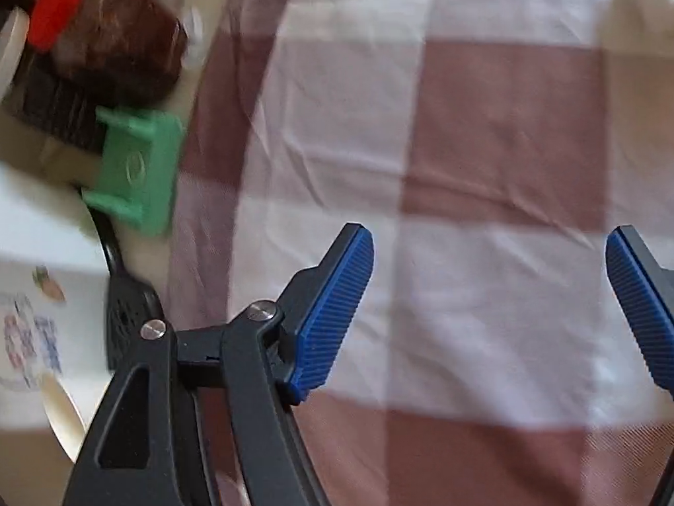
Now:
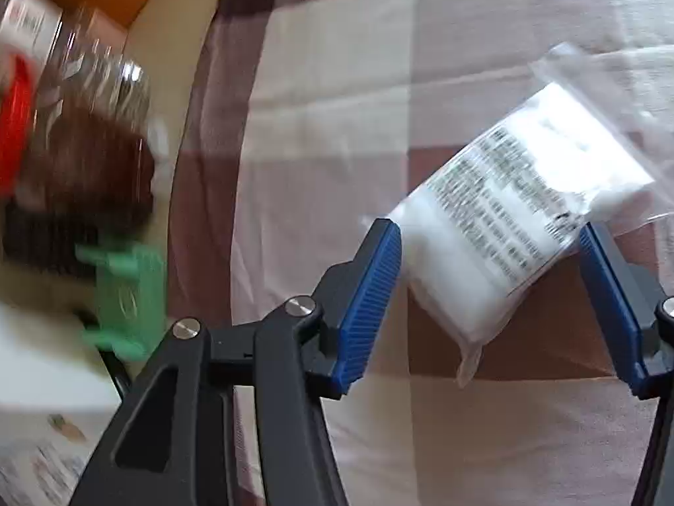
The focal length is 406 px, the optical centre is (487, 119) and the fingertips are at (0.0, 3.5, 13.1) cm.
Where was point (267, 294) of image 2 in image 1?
[283, 147]
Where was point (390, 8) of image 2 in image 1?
out of view
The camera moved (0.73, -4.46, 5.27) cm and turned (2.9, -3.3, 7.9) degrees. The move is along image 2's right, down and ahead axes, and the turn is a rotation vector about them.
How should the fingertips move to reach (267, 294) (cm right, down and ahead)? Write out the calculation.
Same point in image 1: (283, 147)
Lens distortion: too large to triangulate
Depth ≈ 17.1 cm
Right of the camera ≈ -11.3 cm
Down from the camera ≈ 8.9 cm
From the fingertips = (right, down, depth) - fingertips = (-11.3, 8.9, 17.1) - (0.0, 3.5, 13.1) = (-11.3, 5.4, 4.0) cm
If I closed now, would that point be between the fingertips? no
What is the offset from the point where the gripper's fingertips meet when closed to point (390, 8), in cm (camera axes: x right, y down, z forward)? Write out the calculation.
Same point in image 1: out of view, so can't triangulate
Depth ≈ 21.7 cm
Right of the camera ≈ -5.4 cm
Down from the camera ≈ -6.2 cm
From the fingertips = (right, down, depth) - fingertips = (-5.4, -6.2, 21.7) - (0.0, 3.5, 13.1) = (-5.4, -9.7, 8.6) cm
If I closed now, would that point be between the fingertips? no
